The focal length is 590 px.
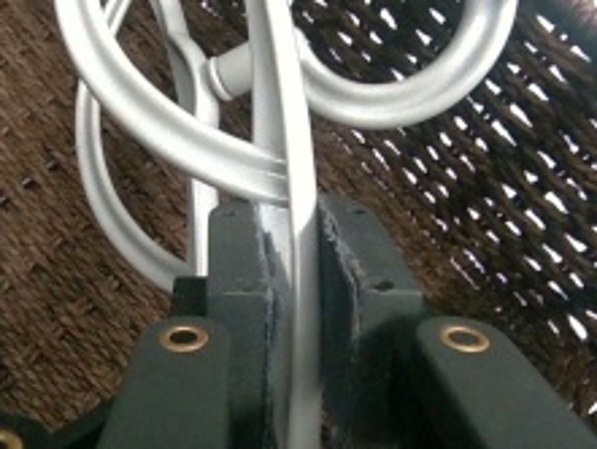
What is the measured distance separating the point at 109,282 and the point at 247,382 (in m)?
0.15

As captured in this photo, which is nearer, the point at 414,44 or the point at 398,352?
the point at 398,352

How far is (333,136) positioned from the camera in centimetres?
25.1

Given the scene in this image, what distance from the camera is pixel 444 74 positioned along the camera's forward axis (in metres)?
0.12

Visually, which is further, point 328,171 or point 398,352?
point 328,171

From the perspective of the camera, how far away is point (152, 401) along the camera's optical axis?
60 mm

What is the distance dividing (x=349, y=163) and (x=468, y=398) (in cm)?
19.1

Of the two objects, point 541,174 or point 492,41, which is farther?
point 541,174

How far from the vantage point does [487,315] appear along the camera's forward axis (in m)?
0.24

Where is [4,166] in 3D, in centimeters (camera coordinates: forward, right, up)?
(21.6, -11.4, 2.2)

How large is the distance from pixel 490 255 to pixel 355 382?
16.3 centimetres

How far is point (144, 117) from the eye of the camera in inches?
3.87

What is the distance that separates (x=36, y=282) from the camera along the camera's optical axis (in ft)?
0.67

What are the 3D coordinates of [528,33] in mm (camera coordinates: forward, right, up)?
(163, 61, 51)

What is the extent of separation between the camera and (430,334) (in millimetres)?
75

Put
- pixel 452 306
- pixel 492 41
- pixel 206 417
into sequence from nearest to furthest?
pixel 206 417 < pixel 492 41 < pixel 452 306

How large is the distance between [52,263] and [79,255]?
1.0 centimetres

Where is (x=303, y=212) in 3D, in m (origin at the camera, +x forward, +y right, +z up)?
(0.098, 0.001, 0.002)

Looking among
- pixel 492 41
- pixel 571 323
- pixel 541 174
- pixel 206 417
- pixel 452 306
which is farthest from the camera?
pixel 452 306

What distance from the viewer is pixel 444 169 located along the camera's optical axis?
221 millimetres

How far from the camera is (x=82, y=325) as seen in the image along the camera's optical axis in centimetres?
20.5

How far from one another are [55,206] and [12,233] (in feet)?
0.06

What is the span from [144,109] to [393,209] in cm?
16.3
